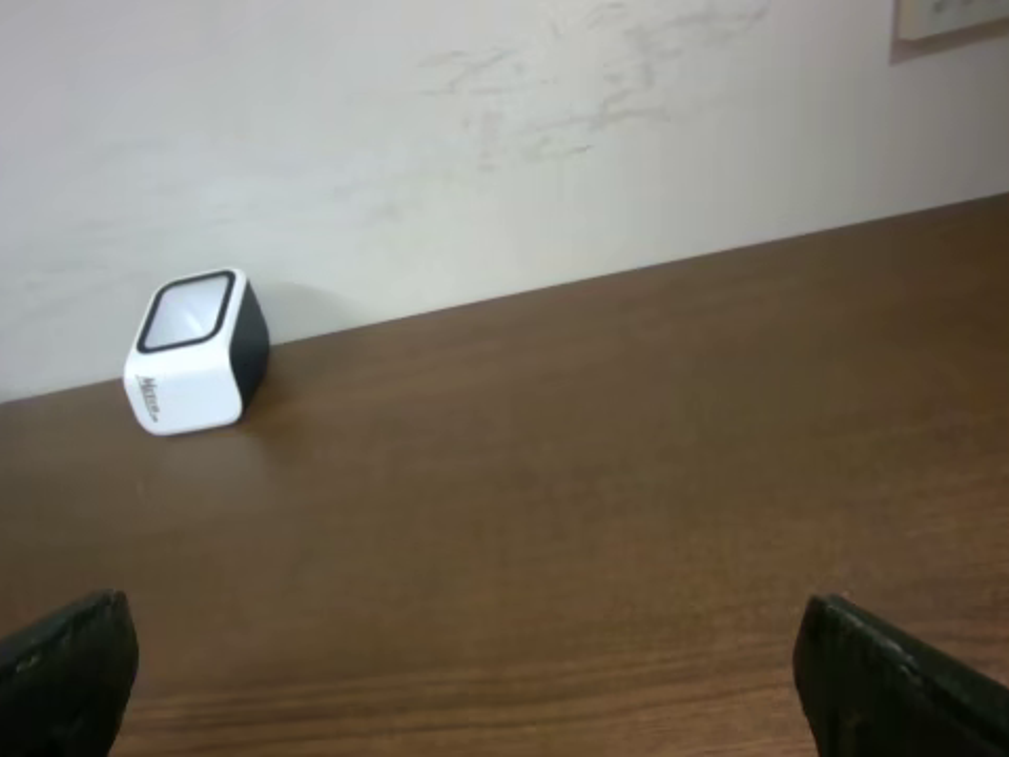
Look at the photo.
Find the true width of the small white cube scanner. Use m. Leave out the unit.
0.116

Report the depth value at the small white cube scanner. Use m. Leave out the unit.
0.511

